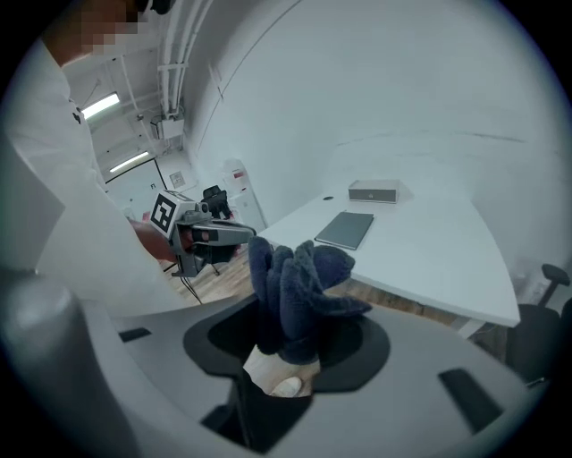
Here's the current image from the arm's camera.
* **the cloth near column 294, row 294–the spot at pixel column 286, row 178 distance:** 1.22 m.
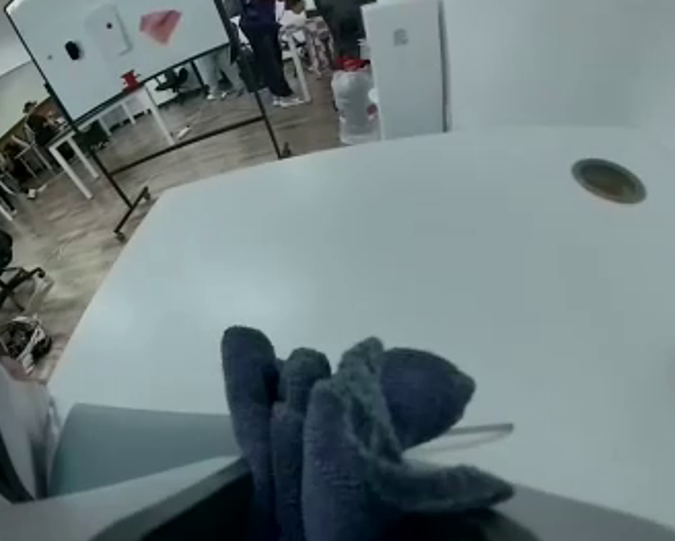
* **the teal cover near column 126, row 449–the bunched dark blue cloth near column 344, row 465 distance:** 0.15 m.
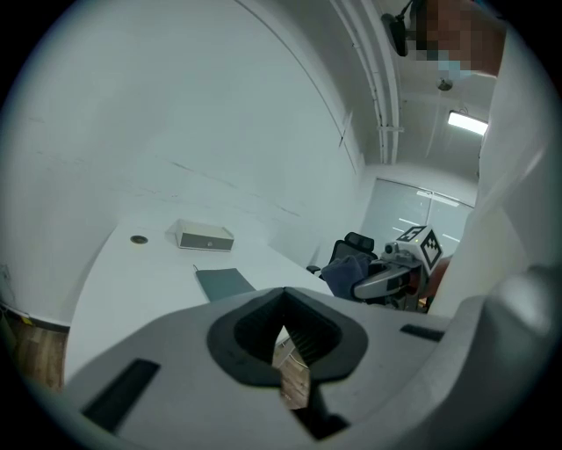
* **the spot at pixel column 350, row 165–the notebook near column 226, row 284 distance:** 2.23 m.
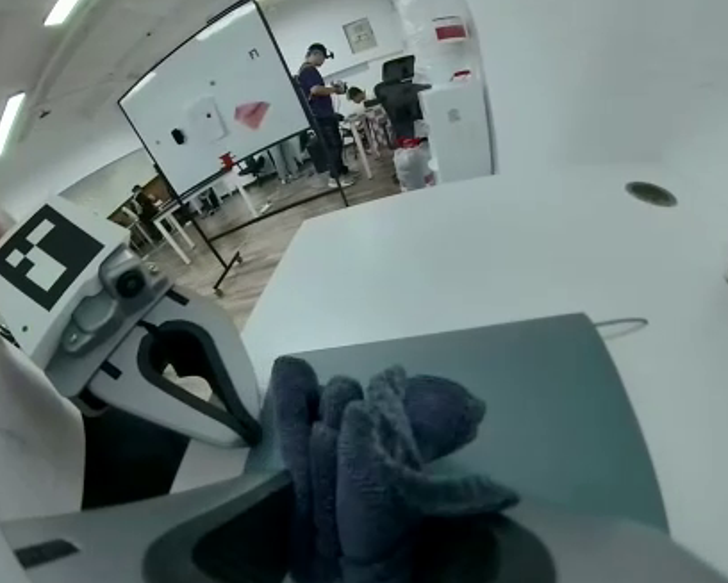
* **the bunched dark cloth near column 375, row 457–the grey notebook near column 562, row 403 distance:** 0.11 m.
